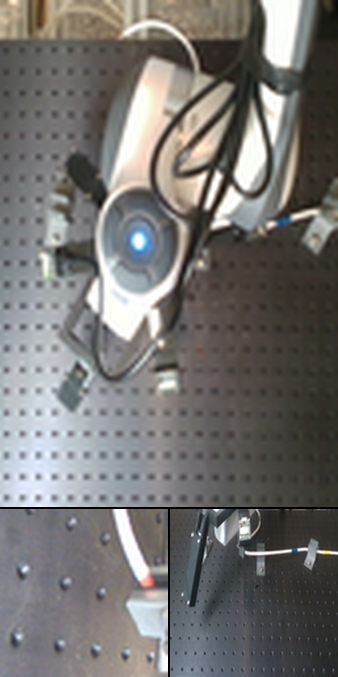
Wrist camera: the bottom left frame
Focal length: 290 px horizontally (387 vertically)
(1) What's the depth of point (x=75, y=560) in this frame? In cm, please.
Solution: 15.8 centimeters
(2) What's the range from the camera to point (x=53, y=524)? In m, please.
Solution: 0.150 meters
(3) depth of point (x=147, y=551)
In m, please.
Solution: 0.194 meters
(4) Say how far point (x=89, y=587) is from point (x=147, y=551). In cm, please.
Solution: 5.4 centimeters
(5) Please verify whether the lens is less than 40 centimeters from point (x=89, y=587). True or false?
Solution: true
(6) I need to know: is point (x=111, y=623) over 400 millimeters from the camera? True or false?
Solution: false
